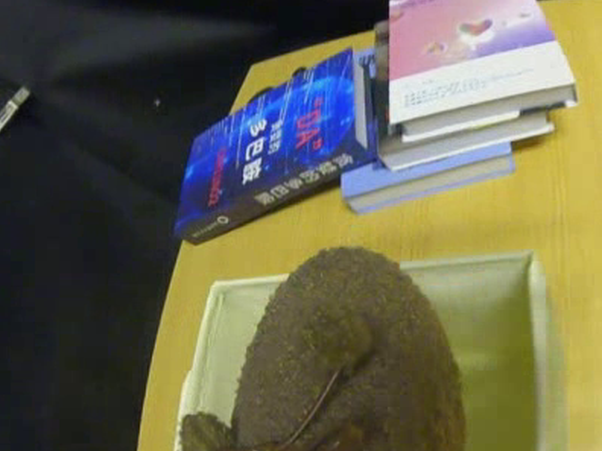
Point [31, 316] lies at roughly 72.1 cm from the camera.
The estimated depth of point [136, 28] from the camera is 78.4 cm.
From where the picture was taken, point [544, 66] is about 36.3 cm away.
